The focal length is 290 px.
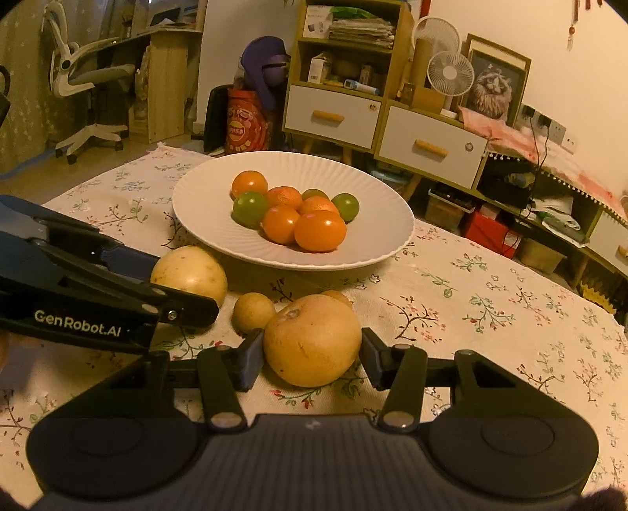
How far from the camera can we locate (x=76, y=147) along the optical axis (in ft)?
3.899

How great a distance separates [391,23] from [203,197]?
99.2 cm

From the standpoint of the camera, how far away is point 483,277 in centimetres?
25.8

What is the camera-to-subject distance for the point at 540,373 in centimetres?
16.6

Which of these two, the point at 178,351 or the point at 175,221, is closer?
the point at 178,351

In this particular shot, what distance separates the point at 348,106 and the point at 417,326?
3.197ft

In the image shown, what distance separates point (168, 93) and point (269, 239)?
173.6 centimetres

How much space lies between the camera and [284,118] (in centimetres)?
106.1

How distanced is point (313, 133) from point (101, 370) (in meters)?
1.098

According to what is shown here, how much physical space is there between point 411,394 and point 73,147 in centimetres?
193.5

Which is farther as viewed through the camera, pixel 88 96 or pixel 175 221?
pixel 88 96

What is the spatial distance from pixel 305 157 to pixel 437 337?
9.66 inches

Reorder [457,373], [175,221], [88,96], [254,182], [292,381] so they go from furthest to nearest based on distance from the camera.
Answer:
[88,96] → [254,182] → [175,221] → [292,381] → [457,373]

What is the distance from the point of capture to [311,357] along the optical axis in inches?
4.63

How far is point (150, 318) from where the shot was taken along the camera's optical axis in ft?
0.326

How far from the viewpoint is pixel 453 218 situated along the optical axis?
3.352 feet

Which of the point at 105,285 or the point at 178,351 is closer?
the point at 105,285

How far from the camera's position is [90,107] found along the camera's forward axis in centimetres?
121.8

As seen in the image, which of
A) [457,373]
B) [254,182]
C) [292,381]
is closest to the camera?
[457,373]

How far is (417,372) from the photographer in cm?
7.8

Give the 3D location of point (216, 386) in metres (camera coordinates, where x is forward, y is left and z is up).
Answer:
(0.071, 0.025, -0.032)

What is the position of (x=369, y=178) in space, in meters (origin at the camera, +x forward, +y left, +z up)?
(0.309, -0.064, 0.098)

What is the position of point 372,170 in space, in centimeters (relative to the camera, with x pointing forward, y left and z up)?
(107.9, -23.8, 37.4)
